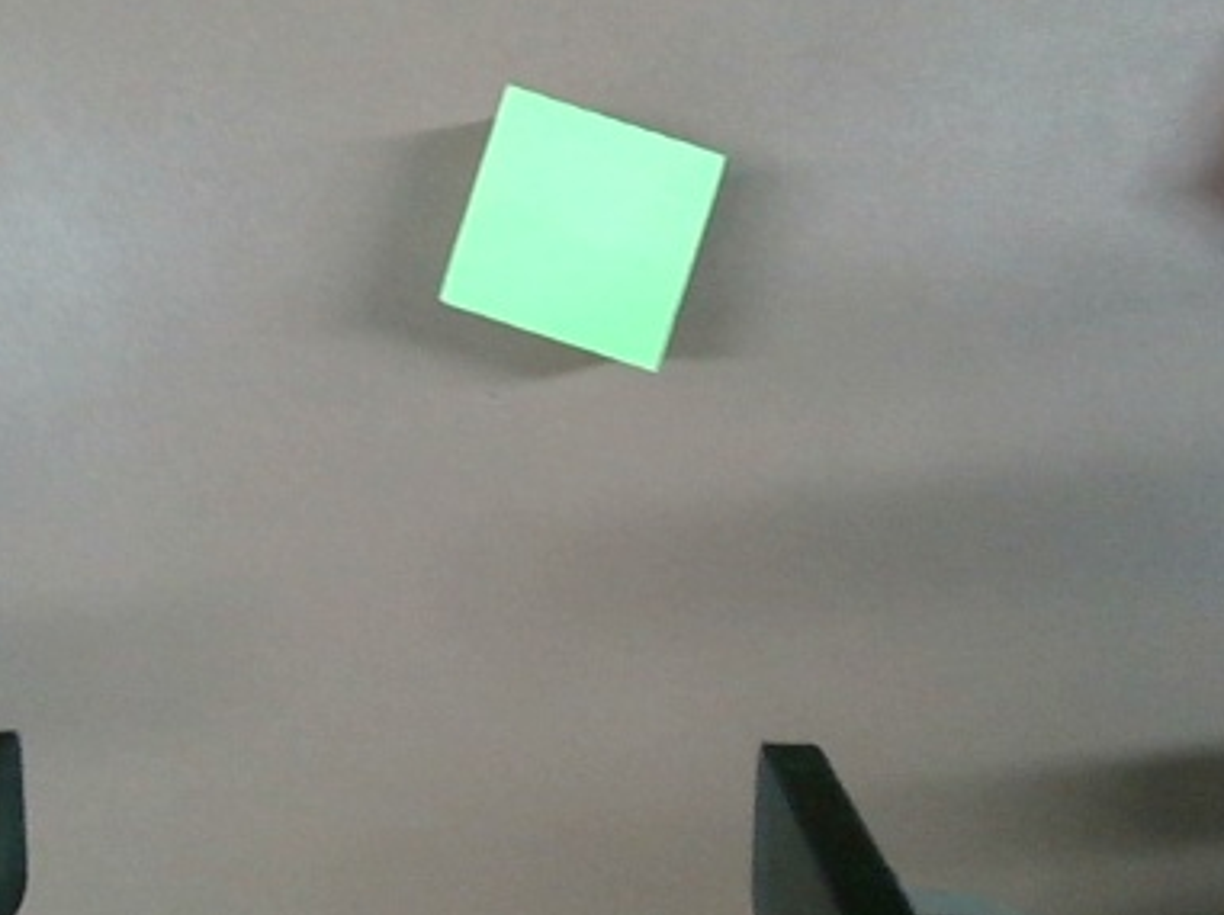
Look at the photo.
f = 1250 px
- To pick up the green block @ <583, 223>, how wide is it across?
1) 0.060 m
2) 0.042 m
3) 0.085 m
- 1)
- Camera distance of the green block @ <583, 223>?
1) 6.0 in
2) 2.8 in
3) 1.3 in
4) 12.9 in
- 4)
